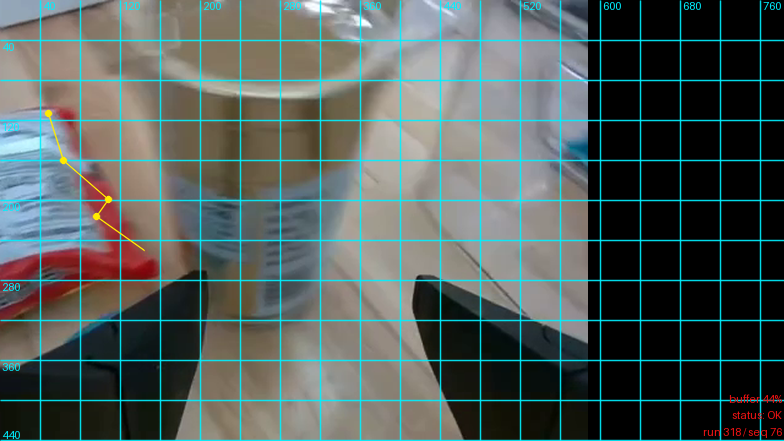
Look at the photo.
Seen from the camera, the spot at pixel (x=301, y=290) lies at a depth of 14.2 centimeters.
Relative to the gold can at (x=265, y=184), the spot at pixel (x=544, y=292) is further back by 9.6 centimeters.
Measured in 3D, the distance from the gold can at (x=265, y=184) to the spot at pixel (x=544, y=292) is 15.9 centimeters.
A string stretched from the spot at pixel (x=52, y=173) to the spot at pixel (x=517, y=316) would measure 16.6 centimeters.
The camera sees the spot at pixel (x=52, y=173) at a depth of 15.6 centimeters.
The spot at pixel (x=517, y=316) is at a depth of 8.1 centimeters.
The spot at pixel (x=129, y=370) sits 6.0 centimeters from the camera.
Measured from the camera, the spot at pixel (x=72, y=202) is 15.4 centimeters away.
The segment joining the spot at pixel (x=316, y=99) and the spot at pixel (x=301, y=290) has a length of 8.2 centimeters.
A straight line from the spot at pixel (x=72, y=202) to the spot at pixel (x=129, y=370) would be 11.7 centimeters long.
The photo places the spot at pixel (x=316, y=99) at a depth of 7.5 centimeters.
